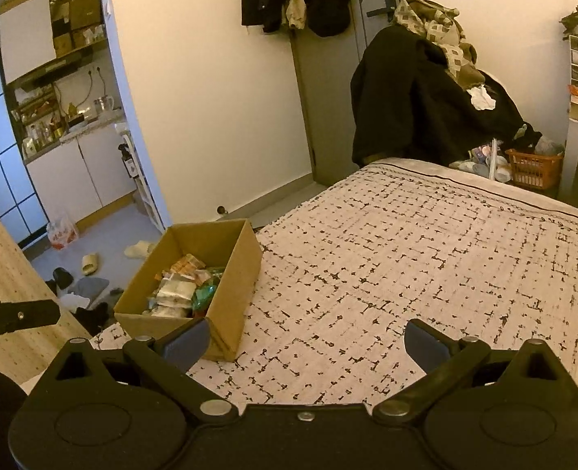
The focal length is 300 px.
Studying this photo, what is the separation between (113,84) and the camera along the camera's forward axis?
217.5cm

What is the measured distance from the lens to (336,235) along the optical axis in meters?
0.530

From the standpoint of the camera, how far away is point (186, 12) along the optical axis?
3.402 feet

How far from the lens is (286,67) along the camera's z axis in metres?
1.462

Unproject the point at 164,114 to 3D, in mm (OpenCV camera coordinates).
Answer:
(-548, -527, 1182)

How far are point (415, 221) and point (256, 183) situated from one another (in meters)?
1.192

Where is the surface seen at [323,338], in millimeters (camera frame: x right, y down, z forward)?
(41, 125, 353)

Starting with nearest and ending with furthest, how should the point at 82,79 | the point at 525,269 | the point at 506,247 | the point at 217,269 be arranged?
the point at 525,269 → the point at 506,247 → the point at 217,269 → the point at 82,79

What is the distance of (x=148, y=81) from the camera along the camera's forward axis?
107.7cm

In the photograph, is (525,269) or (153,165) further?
(153,165)

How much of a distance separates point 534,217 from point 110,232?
2.196 metres

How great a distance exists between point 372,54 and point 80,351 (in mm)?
862

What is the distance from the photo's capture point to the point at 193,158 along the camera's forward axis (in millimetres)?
1338

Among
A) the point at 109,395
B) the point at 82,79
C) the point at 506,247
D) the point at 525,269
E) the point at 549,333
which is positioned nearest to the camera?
the point at 109,395

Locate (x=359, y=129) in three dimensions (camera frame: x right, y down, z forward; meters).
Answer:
(0.193, -0.293, 0.797)

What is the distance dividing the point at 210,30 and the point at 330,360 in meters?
1.425

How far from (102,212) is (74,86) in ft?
3.990

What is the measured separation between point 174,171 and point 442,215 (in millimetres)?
1159

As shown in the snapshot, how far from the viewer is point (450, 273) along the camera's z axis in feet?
1.261

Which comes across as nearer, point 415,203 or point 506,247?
point 506,247

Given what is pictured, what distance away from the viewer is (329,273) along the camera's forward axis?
1.484ft

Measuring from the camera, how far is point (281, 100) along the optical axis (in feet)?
4.982

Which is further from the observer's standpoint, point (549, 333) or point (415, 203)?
point (415, 203)
